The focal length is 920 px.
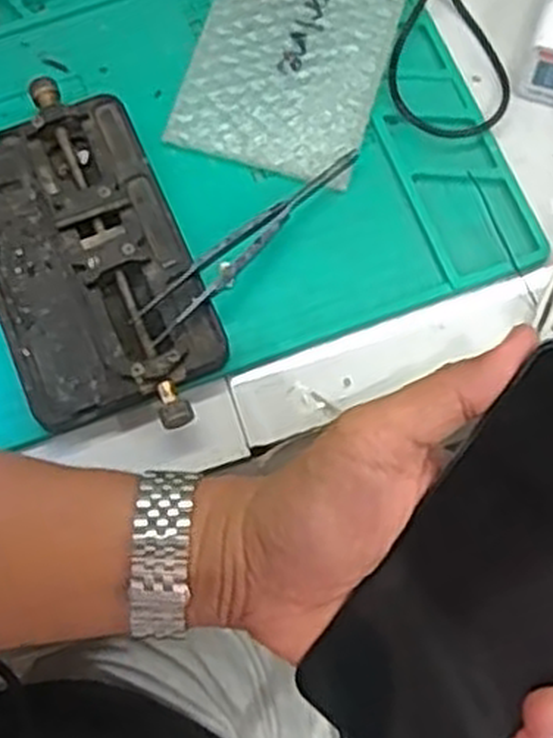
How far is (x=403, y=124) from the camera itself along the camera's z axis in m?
0.445

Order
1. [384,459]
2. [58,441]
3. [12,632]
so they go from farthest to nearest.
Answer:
[58,441] > [12,632] > [384,459]

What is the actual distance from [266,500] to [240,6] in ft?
0.853

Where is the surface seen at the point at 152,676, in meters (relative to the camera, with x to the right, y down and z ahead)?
(-0.077, 0.190, 0.560)

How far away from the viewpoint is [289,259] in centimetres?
42.4

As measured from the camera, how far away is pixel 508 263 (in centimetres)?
41.6

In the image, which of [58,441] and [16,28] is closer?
[58,441]

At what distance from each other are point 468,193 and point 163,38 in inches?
6.82

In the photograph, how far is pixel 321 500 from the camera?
1.026ft

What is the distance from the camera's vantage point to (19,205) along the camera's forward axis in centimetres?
42.5

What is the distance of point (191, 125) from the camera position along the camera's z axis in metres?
0.441

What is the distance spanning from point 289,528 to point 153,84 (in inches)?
9.88

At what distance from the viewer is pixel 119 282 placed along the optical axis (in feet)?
1.345

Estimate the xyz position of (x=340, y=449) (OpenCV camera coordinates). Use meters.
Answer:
(0.022, 0.027, 0.313)

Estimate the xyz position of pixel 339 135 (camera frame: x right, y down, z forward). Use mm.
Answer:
(29, -110, 436)

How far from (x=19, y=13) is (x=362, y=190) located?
0.199 metres

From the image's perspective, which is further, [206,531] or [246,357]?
[246,357]

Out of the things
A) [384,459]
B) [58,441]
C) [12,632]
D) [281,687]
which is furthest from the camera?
[281,687]

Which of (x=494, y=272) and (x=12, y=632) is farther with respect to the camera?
(x=494, y=272)

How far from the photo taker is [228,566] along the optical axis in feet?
1.091

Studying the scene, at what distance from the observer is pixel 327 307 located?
411mm

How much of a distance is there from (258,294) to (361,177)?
0.077 meters

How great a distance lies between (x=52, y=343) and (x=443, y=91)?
22.1 cm
